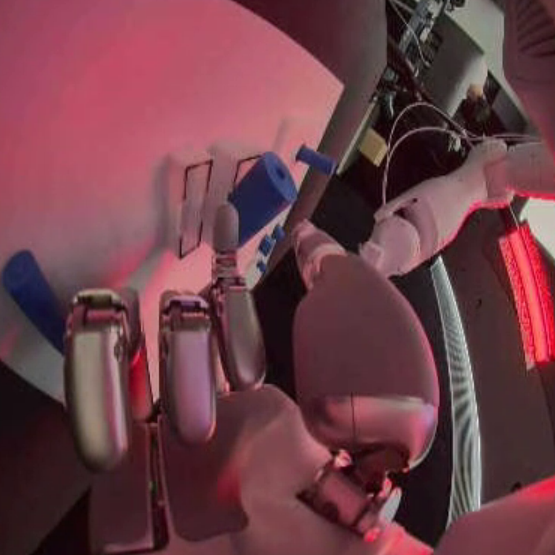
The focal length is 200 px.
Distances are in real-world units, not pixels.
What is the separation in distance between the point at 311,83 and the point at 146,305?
216mm

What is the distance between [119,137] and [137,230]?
0.146ft

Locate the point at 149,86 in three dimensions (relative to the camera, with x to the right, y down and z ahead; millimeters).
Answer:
(-48, -60, 54)

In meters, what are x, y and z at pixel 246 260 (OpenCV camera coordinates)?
(-0.045, -0.020, 0.290)

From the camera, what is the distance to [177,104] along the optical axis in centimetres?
7.0

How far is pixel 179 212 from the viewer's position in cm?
9.9

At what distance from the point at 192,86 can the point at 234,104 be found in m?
0.04

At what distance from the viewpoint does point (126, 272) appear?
9.8 centimetres

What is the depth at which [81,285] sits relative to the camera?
7.1 cm

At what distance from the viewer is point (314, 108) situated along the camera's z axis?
0.20 meters

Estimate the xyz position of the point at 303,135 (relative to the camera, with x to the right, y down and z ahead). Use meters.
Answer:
(0.033, -0.133, 0.215)

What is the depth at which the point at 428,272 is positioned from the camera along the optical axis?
116.33 inches

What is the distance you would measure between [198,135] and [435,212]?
1.306ft

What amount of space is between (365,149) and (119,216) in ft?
7.53

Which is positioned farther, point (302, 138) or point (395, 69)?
point (395, 69)

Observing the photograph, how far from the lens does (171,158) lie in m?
0.09

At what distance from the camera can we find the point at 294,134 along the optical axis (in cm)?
19.2

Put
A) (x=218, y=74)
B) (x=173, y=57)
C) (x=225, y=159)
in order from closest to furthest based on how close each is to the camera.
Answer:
(x=173, y=57) → (x=218, y=74) → (x=225, y=159)

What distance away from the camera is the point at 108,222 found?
7.1 cm

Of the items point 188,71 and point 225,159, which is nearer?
point 188,71

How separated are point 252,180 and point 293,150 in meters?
0.12

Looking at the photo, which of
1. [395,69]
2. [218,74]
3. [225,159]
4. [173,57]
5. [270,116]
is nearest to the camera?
[173,57]

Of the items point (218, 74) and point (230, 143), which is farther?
point (230, 143)
